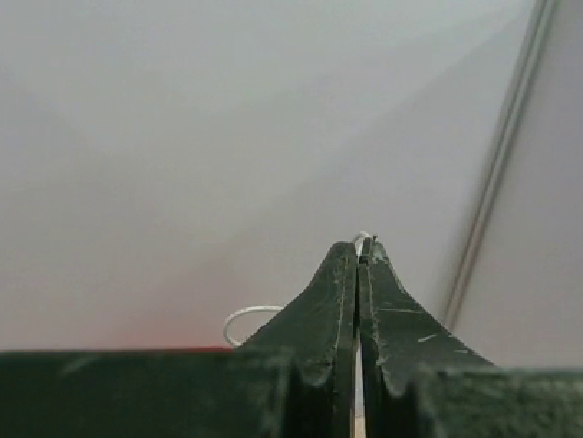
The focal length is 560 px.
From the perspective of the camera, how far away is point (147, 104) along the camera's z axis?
2.457 ft

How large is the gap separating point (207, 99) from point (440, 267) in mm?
632

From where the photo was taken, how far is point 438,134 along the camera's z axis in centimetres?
101.8

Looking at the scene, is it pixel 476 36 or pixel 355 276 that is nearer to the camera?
pixel 355 276

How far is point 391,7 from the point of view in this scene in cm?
86.7

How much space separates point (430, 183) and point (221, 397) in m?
1.060

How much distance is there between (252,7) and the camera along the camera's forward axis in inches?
29.97

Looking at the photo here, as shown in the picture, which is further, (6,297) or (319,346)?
(6,297)

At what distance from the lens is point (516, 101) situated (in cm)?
106.8

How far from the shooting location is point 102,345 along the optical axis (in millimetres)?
859

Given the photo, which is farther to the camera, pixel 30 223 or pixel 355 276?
pixel 30 223

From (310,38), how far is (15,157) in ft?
1.389

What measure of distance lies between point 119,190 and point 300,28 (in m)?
0.341

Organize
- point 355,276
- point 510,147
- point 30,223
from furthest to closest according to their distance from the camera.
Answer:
point 510,147 > point 30,223 > point 355,276

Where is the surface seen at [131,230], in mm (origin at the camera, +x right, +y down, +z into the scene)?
(-220, 15, 811)

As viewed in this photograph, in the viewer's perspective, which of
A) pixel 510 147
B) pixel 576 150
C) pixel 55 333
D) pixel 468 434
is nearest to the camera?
pixel 468 434

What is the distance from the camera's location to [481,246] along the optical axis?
44.96 inches

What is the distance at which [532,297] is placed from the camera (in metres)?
1.039

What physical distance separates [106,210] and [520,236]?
2.456ft

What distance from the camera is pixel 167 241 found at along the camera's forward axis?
84.3 centimetres

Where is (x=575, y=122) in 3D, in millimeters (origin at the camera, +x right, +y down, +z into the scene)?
(516, -174, 961)

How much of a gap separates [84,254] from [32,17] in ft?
1.012

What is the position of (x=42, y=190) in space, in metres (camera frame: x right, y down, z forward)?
(-0.307, -0.037, 0.733)
